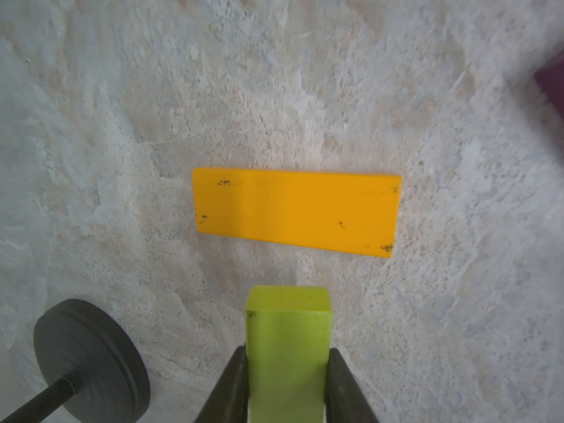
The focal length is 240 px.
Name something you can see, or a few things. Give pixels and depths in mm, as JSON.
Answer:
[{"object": "lime green block", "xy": [287, 323], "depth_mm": 74}, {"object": "orange-yellow block", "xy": [297, 212], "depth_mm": 99}]

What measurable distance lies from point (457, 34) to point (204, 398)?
23.0cm

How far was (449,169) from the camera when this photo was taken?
0.089 metres

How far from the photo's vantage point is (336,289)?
0.377 ft

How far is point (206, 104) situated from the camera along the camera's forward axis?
11.9 cm

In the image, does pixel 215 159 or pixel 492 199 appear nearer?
pixel 492 199

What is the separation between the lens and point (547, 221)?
0.082 meters

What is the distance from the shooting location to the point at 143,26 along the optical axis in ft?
0.399

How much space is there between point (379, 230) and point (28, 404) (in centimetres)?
26.2

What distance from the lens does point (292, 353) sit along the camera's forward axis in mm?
75

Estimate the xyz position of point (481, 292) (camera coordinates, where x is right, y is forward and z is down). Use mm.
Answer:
(83, 93, 32)

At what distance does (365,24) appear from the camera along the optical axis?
90 millimetres

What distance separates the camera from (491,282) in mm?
92

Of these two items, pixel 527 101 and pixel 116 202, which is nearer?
pixel 527 101

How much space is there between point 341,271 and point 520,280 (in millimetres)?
69

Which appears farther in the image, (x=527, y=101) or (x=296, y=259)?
(x=296, y=259)

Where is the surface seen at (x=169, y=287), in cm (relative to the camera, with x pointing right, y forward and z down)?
(-7.2, 15.3, 4.6)

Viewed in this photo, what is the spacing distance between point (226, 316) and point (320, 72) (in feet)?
0.430
